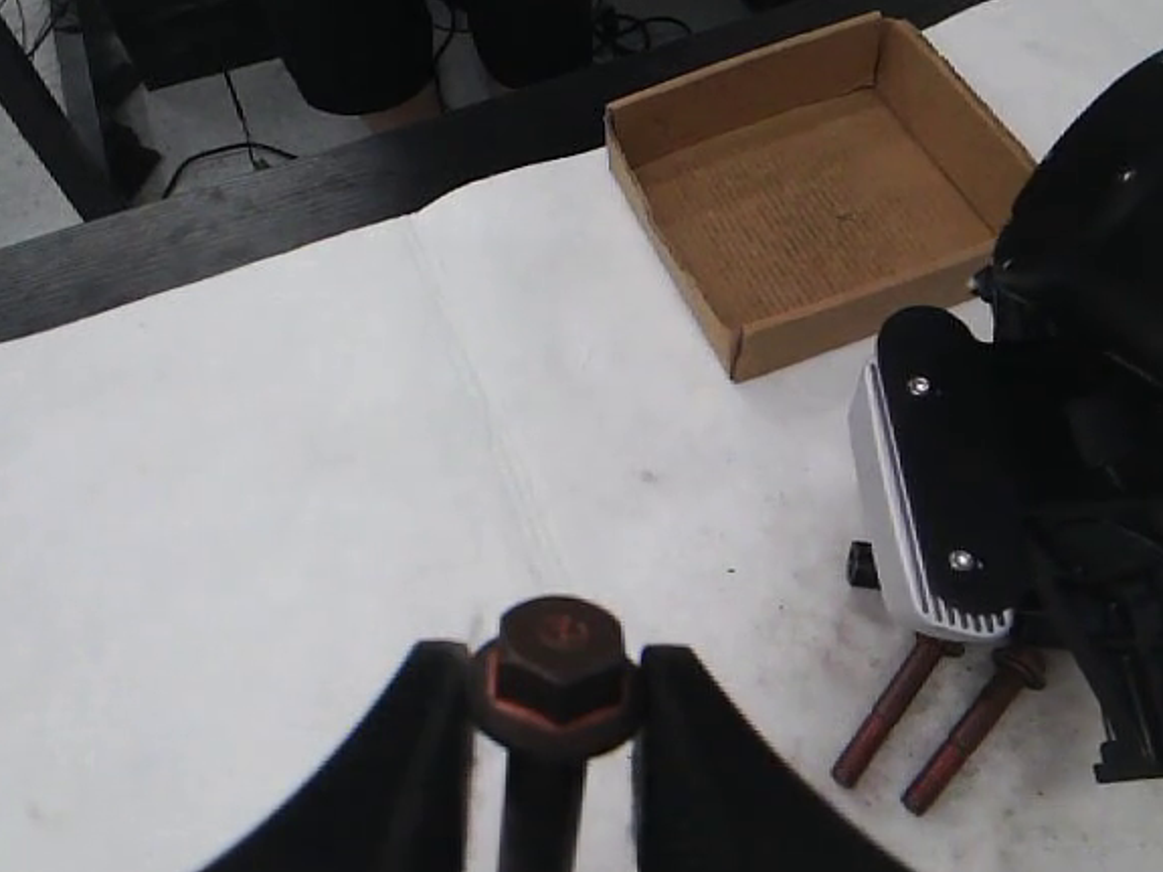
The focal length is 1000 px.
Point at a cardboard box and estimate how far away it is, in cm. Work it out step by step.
Location: (816, 189)
Endpoints: (657, 250), (1000, 121)
Apparent size = √((1000 - 657)² + (250 - 121)²) = 366 px
True size ≈ 16.8 cm
Distance = focal length · true size / apparent size = 1000 · 16.8 / 366 = 45.9 cm
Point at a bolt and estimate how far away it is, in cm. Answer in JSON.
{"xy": [553, 682], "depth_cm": 10.2}
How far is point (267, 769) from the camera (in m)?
0.38
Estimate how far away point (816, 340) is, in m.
0.44
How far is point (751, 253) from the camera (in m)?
0.48
